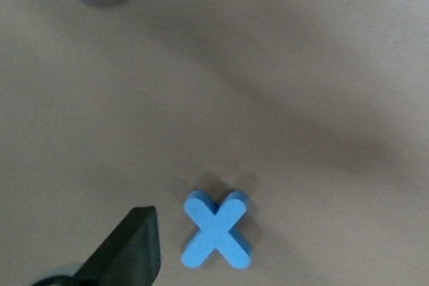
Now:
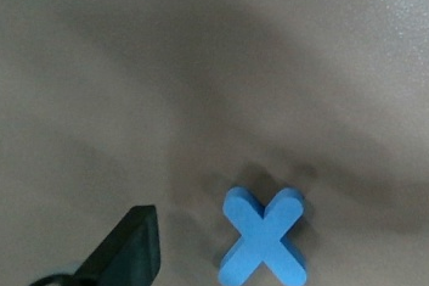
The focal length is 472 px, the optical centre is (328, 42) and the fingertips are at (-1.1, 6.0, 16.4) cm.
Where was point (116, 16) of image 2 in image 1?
[102, 59]
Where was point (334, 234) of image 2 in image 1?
[274, 226]
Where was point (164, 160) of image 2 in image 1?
[140, 169]
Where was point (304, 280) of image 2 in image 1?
[248, 263]
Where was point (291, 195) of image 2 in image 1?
[237, 197]
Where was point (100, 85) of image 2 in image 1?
[91, 111]
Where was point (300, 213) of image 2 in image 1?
[243, 211]
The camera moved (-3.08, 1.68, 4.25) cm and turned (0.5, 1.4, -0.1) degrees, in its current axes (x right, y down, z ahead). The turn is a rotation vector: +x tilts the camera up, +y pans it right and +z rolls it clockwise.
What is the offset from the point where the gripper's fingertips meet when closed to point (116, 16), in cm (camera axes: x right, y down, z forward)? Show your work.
Match in image 1: (102, 59)
Lens distortion: small
With the camera's turn undone = (102, 59) rotated by (-0.5, -1.4, 0.1) degrees = (88, 63)
Shift in y = 63 - 16 = 47 px
Pixels from centre = 63 - 42 = 21 px
Depth = (focal length * move down - pixels from centre * move ahead) / shift = (472 * 1.68 - 21 * 4.25) / 47 = (792.96 - 89.25) / 47 = 703.71 / 47 = 15.0 cm
Right of the camera = (x - centre x) * depth / focal length = (116 - 328) * 15.0 / 472 = -6.7 cm
Down from the camera = (y - centre y) * depth / focal length = (16 - 42) * 15.0 / 472 = -0.8 cm
Offset = (right, down, depth) - fingertips = (-6.7, -0.8, 15.0) - (-1.1, 6.0, 16.4) = (-5.6, -6.8, -1.4) cm
Would the fingertips close on that exact spot? no
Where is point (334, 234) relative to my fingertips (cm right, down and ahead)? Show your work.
Match in image 1: (274, 226)
Lens distortion: small
With the camera's turn undone = (274, 226) rotated by (-0.5, -1.4, 0.1) degrees = (262, 231)
Shift in x = 262 - 334 = -72 px
Pixels from centre = 262 - 328 = -66 px
Depth = (focal length * move right - pixels from centre * move ahead) / shift = (472 * (-3.08) - (-66) * 4.25) / (-72) = (-1453.76 - (-280.5)) / (-72) = -1173.26 / (-72) = 16.3 cm
Right of the camera = (x - centre x) * depth / focal length = (334 - 328) * 16.3 / 472 = 0.2 cm
Down from the camera = (y - centre y) * depth / focal length = (234 - 42) * 16.3 / 472 = 6.6 cm
Offset = (right, down, depth) - fingertips = (0.2, 6.6, 16.3) - (-1.1, 6.0, 16.4) = (1.3, 0.6, -0.1) cm
Would the fingertips close on that exact spot? yes
